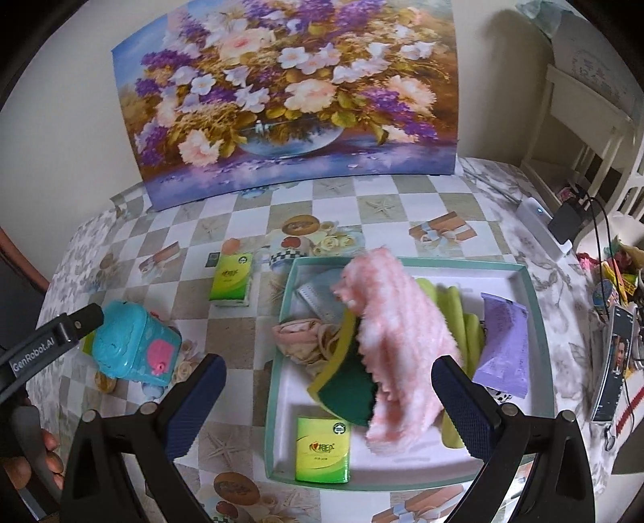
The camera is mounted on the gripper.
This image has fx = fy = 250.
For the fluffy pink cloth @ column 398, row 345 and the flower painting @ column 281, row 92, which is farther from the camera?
flower painting
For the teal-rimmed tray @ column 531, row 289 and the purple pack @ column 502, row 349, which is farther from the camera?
teal-rimmed tray
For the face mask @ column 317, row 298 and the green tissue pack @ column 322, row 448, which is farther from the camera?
face mask
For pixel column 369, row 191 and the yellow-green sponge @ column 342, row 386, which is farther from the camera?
pixel column 369, row 191
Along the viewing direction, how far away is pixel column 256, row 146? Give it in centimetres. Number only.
34.8
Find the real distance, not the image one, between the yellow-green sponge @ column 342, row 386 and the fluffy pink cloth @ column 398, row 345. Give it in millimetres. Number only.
55
